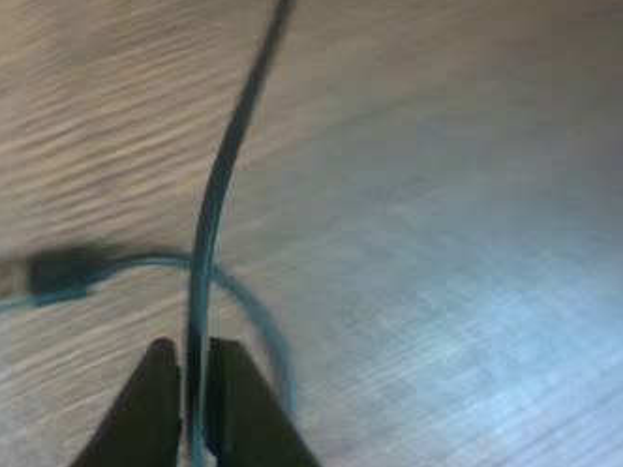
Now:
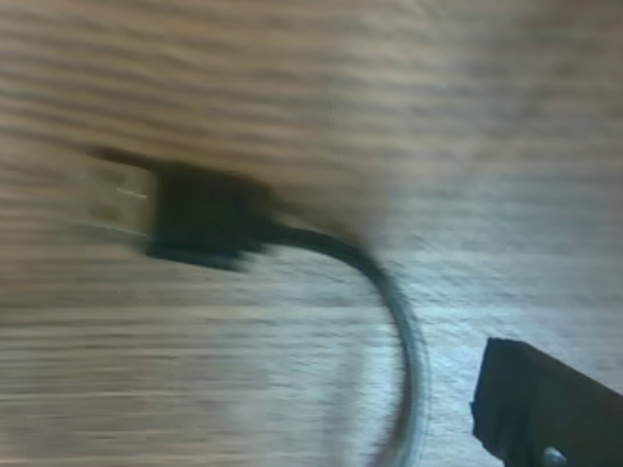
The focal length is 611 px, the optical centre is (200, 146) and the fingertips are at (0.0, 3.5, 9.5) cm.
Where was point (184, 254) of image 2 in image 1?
[51, 296]
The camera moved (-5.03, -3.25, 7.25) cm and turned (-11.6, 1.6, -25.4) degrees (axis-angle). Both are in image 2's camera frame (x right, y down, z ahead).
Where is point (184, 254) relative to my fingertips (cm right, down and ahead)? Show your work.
In image 1: (51, 296)
Lens distortion: small
Corrected for the turn = (51, 296) rotated by (11.6, -1.6, 25.4) degrees = (13, 93)
Parallax in x = 13 − 184 = -171 px
Pixels from centre = 13 − 200 = -187 px
Depth = (focal length × move right − pixels from centre × move ahead) / parallax = (611 × (-5.03) − (-187) × 7.25) / (-171) = (-3073.33 − (-1355.75)) / (-171) = -1717.58 / (-171) = 10.0 cm
Right of the camera = (x − centre x) × depth / focal length = (184 − 200) × 10.0 / 611 = -0.3 cm
Down from the camera = (y − centre y) × depth / focal length = (254 − 146) × 10.0 / 611 = 1.8 cm
Offset = (right, down, depth) − fingertips = (-0.3, 1.8, 10.0) − (0.0, 3.5, 9.5) = (-0.3, -1.7, 0.5) cm
Would the fingertips close on that exact spot? maybe
